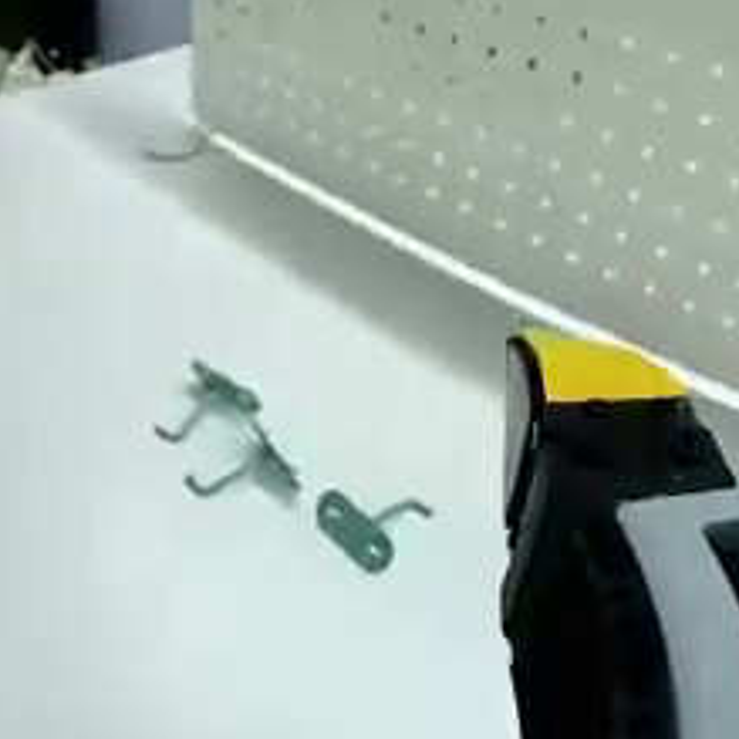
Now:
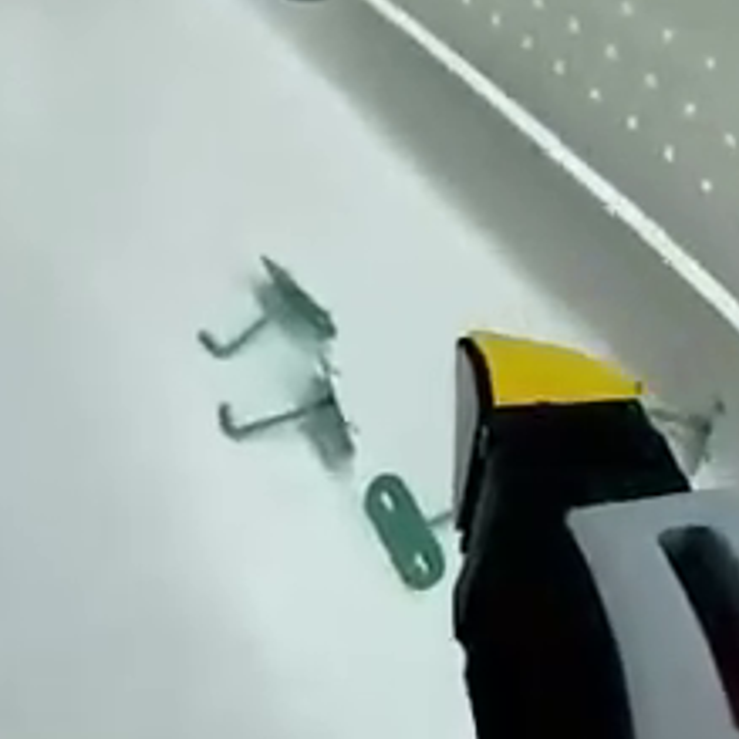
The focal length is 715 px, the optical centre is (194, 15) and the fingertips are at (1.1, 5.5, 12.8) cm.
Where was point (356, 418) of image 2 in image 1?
[293, 465]
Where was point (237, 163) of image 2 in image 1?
[152, 299]
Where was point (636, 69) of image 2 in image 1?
[495, 181]
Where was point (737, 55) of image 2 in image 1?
[577, 153]
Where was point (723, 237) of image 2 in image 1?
[593, 292]
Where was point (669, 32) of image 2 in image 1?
[519, 147]
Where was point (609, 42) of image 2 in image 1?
[469, 165]
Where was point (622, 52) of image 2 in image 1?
[481, 170]
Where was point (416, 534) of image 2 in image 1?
[366, 531]
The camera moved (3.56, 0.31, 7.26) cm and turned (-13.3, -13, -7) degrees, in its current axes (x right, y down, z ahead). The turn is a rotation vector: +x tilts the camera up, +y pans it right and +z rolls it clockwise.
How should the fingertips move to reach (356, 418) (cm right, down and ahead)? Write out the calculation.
In image 1: (293, 465)
Lens distortion: too large to triangulate
Estimated depth ≈ 22.8 cm
Right of the camera ≈ 6.0 cm
Down from the camera ≈ 14.8 cm
Offset = (right, down, depth) - fingertips = (6.0, 14.8, 22.8) - (1.1, 5.5, 12.8) = (4.9, 9.3, 10.0) cm
Is that point where the fingertips would close? no
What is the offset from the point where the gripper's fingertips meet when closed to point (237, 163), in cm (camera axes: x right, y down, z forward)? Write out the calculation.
In image 1: (152, 299)
Lens distortion: too large to triangulate
Estimated depth ≈ 34.9 cm
Right of the camera ≈ 2.2 cm
Down from the camera ≈ 7.4 cm
Offset = (right, down, depth) - fingertips = (2.2, 7.4, 34.9) - (1.1, 5.5, 12.8) = (1.1, 1.9, 22.1) cm
Is that point where the fingertips would close? no
